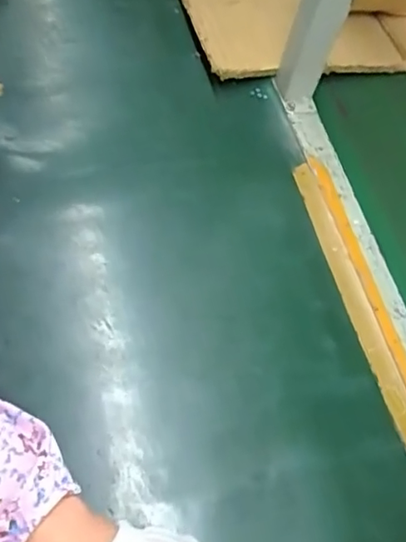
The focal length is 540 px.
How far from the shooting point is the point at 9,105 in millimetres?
590

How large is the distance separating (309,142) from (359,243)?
14.3 cm

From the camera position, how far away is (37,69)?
2.049ft

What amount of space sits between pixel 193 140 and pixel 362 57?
0.28 metres

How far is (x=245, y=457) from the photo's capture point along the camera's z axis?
1.473 ft

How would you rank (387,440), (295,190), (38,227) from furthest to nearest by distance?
(295,190), (38,227), (387,440)

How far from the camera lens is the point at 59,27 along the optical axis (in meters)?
0.67

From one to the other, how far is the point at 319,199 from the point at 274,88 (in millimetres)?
172

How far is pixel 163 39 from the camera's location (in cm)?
70.3

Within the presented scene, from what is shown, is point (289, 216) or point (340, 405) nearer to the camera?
point (340, 405)

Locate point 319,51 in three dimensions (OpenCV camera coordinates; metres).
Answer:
(0.132, -0.250, 0.605)

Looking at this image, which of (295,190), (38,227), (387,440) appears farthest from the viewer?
(295,190)

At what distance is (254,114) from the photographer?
64.1 centimetres

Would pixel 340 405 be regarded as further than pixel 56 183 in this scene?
No

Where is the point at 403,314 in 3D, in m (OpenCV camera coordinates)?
(0.197, 0.041, 0.537)

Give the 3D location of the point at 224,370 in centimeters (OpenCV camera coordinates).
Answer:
(1.8, 8.7, 47.9)

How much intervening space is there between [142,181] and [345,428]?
311mm

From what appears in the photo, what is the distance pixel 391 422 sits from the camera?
1.556 ft

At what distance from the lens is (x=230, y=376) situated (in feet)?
1.57

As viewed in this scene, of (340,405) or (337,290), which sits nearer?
(340,405)

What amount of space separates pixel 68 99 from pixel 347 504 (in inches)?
19.24

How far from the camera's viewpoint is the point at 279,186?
590 mm

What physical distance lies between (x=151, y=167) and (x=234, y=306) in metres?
0.18
